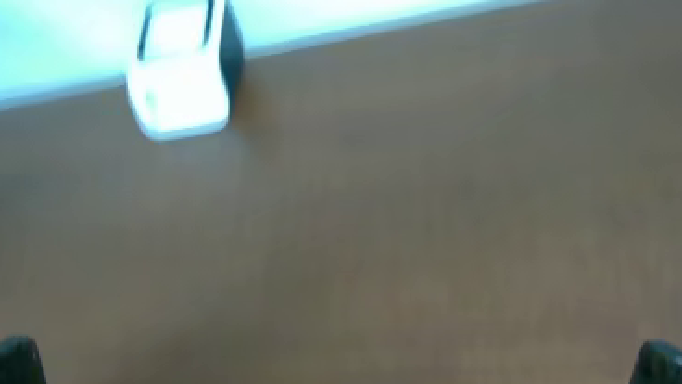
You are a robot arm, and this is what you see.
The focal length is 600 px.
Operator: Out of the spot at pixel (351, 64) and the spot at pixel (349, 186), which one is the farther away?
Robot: the spot at pixel (351, 64)
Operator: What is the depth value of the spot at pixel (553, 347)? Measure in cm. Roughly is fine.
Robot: 30 cm
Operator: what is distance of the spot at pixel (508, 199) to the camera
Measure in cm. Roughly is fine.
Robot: 39 cm
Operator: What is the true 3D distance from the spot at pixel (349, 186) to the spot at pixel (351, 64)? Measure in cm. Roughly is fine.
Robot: 18 cm
